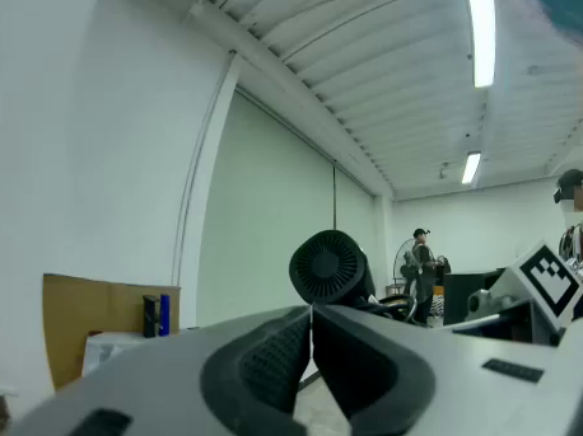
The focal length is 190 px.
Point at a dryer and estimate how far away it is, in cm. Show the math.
Pixel: (331, 268)
Edge pixels: (295, 290), (357, 245)
Apparent size = √((357 - 295)² + (290 - 245)²) = 77 px
Real size ≈ 6.8 cm
Distance = focal length · real size / apparent size = 190 · 6.8 / 77 = 16.8 cm
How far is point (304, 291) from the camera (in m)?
0.162
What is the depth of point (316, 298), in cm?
15.5
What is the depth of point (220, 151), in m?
1.265
